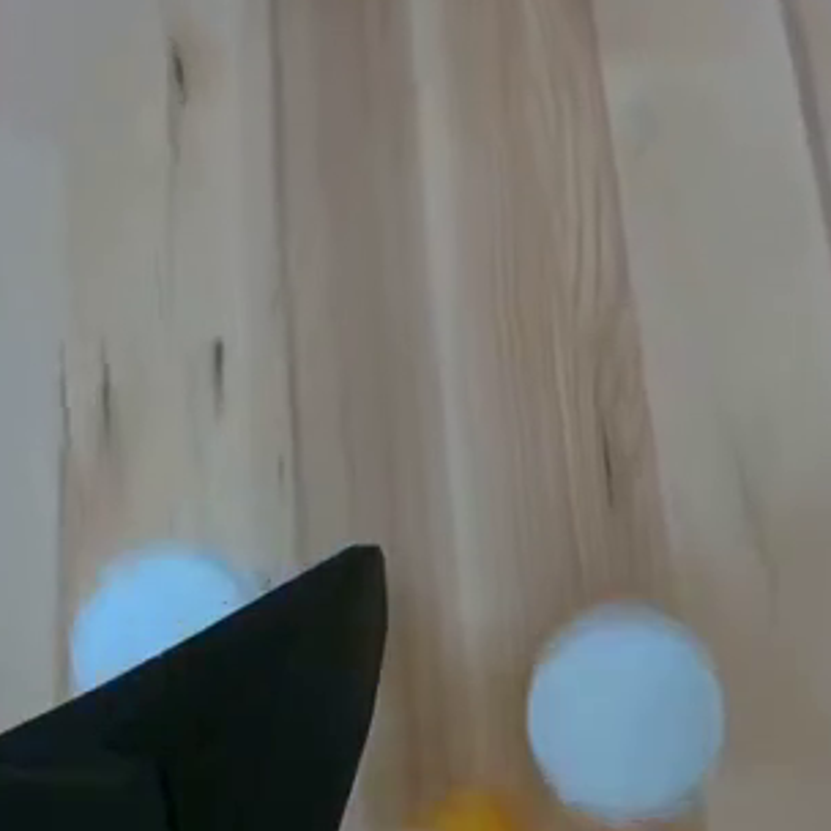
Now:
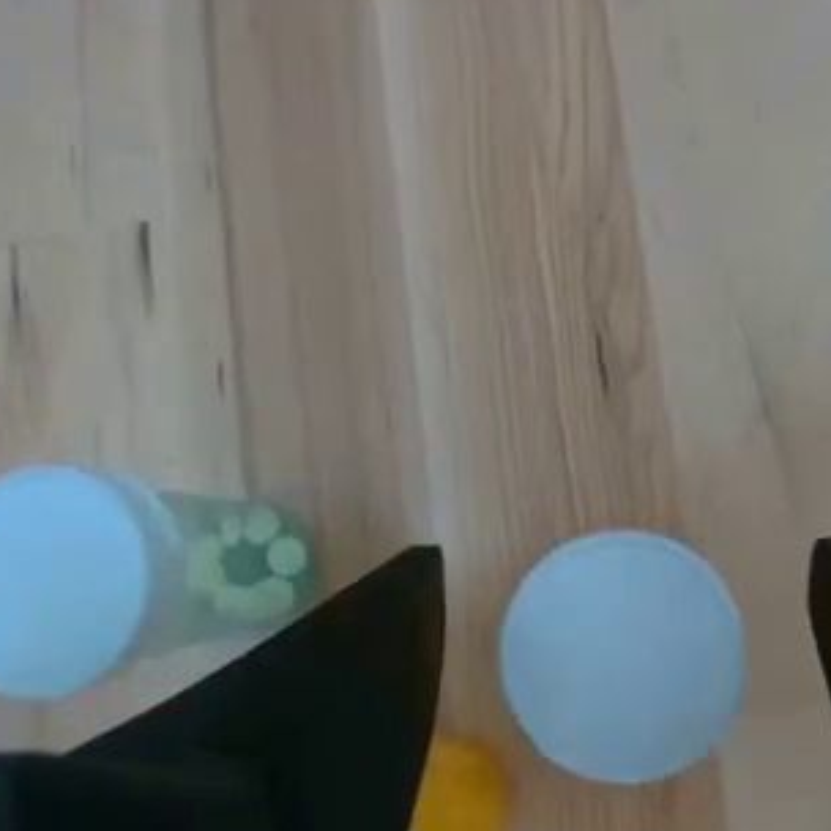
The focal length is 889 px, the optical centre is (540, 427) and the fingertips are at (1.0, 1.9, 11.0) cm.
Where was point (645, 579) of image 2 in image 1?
[644, 649]
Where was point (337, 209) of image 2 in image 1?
[384, 330]
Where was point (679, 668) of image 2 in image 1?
[670, 717]
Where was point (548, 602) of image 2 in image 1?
[563, 668]
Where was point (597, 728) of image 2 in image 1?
[604, 763]
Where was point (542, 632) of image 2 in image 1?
[558, 692]
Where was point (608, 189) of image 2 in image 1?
[615, 320]
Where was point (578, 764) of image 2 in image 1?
[590, 795]
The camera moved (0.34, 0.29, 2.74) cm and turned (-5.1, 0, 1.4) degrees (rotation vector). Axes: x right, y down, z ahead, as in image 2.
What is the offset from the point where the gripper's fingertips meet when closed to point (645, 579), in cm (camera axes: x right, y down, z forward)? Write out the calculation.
In image 1: (644, 649)
Lens distortion: small, but there's too little parallax to triangulate reliably
Depth ≈ 9.4 cm
Right of the camera = (x - centre x) × depth / focal length = (645 - 540) × 9.4 / 889 = 1.1 cm
Down from the camera = (y - centre y) × depth / focal length = (579 - 427) × 9.4 / 889 = 1.6 cm
Offset = (right, down, depth) - fingertips = (1.1, 1.6, 9.4) - (1.0, 1.9, 11.0) = (0.1, -0.3, -1.6) cm
Between the fingers? yes
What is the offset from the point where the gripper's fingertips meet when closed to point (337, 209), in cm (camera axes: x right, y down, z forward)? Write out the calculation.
In image 1: (384, 330)
Lens distortion: small
Corrected for the turn = (384, 330) rotated by (5.1, 0, -1.4) degrees = (379, 253)
Disparity in y = 253 - 209 = 44 px
Pixels from centre = 253 - 427 = -174 px
Depth = (focal length × move down - pixels from centre × move ahead) / disparity = (889 × 0.29 - (-174) × 2.74) / 44 = (257.81 - (-476.76)) / 44 = 734.57 / 44 = 16.7 cm
Right of the camera = (x - centre x) × depth / focal length = (337 - 540) × 16.7 / 889 = -3.8 cm
Down from the camera = (y - centre y) × depth / focal length = (209 - 427) × 16.7 / 889 = -4.1 cm
Offset = (right, down, depth) - fingertips = (-3.8, -4.1, 16.7) - (1.0, 1.9, 11.0) = (-4.8, -6.0, 5.7) cm
Between the fingers? no
